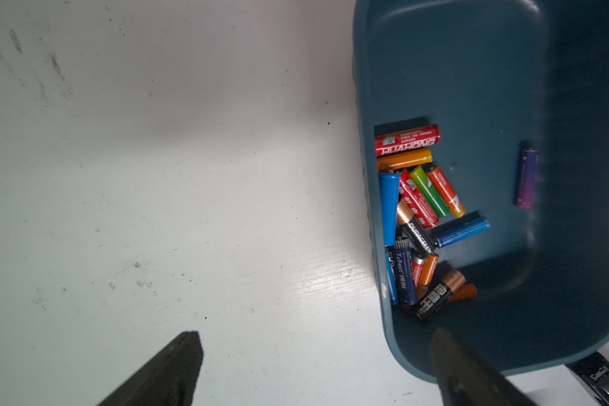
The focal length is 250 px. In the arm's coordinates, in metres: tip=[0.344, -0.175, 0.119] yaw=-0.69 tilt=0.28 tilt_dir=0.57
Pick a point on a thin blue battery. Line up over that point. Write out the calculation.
Thin blue battery: at (388, 179)
Where the gripper would land: (307, 238)
Error right in the picture ≈ 0.055 m
Error up in the picture ≈ 0.047 m
Picture right, in the arm's axes = (cos(yaw), sin(yaw)) = (cos(-0.69), sin(-0.69)) = (0.771, -0.637)
Picture up, in the arm's axes = (-sin(yaw), cos(yaw)) = (0.637, 0.771)
Move = error right × picture right + error up × picture up = 0.055 × (0.771, -0.637) + 0.047 × (0.637, 0.771) = (0.072, 0.001) m
Target = tip + move = (0.344, -0.175) + (0.072, 0.001) = (0.416, -0.174) m
Distance to move = √(0.072² + 0.001²) = 0.072 m
Already lined up (within 0.02 m)? 0.072 ≥ 0.02, so no
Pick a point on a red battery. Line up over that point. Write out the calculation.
Red battery: at (413, 197)
Where the gripper would land: (307, 238)
Error right in the picture ≈ 0.078 m
Error up in the picture ≈ 0.032 m
Picture right, in the arm's axes = (cos(yaw), sin(yaw)) = (cos(-0.69), sin(-0.69)) = (0.771, -0.637)
Picture up, in the arm's axes = (-sin(yaw), cos(yaw)) = (0.637, 0.771)
Move = error right × picture right + error up × picture up = 0.078 × (0.771, -0.637) + 0.032 × (0.637, 0.771) = (0.081, -0.025) m
Target = tip + move = (0.344, -0.175) + (0.081, -0.025) = (0.425, -0.200) m
Distance to move = √(0.081² + (-0.025)²) = 0.085 m
Already lined up (within 0.02 m)? 0.085 ≥ 0.02, so no
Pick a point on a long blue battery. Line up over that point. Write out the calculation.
Long blue battery: at (400, 250)
Where the gripper would land: (307, 238)
Error right in the picture ≈ 0.071 m
Error up in the picture ≈ -0.008 m
Picture right, in the arm's axes = (cos(yaw), sin(yaw)) = (cos(-0.69), sin(-0.69)) = (0.771, -0.637)
Picture up, in the arm's axes = (-sin(yaw), cos(yaw)) = (0.637, 0.771)
Move = error right × picture right + error up × picture up = 0.071 × (0.771, -0.637) + (-0.008) × (0.637, 0.771) = (0.050, -0.051) m
Target = tip + move = (0.344, -0.175) + (0.050, -0.051) = (0.394, -0.226) m
Distance to move = √(0.050² + (-0.051)²) = 0.071 m
Already lined up (within 0.02 m)? 0.071 ≥ 0.02, so no
